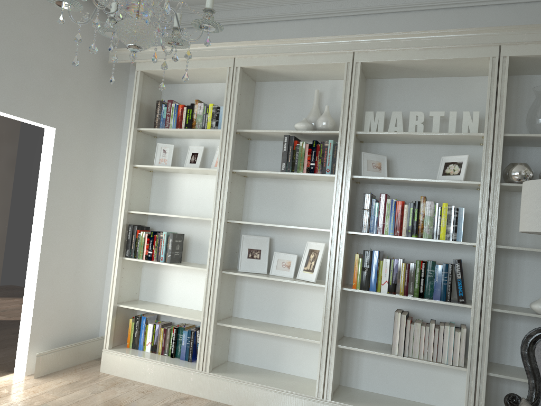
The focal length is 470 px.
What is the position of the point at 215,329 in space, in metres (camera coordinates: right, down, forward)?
(-0.43, 1.00, 3.69)

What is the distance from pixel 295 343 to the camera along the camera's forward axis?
380cm

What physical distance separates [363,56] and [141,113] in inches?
79.7

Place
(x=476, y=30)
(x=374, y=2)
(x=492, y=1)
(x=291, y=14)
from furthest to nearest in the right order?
(x=291, y=14) → (x=374, y=2) → (x=492, y=1) → (x=476, y=30)

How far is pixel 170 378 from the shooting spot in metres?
3.75

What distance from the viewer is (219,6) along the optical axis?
4.25m

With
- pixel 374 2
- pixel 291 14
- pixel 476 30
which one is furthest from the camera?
pixel 291 14

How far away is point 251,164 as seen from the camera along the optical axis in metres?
4.08

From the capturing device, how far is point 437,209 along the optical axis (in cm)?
323

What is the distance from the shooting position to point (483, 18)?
3504 mm

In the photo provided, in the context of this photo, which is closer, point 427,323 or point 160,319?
point 427,323

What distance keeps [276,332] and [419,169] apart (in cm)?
165

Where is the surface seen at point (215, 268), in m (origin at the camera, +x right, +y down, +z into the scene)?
(-0.44, 0.51, 3.70)

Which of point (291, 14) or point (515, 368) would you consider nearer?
point (515, 368)

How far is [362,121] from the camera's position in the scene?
3.74 m

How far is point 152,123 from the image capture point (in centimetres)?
439

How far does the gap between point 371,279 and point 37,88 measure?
9.60 ft

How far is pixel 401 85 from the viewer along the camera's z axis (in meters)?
3.68

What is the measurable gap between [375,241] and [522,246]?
39.9 inches

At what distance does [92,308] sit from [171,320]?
79 centimetres

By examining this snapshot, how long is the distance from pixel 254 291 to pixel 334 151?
1.36 m

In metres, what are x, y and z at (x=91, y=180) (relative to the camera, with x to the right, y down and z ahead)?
(-1.63, -0.20, 4.25)
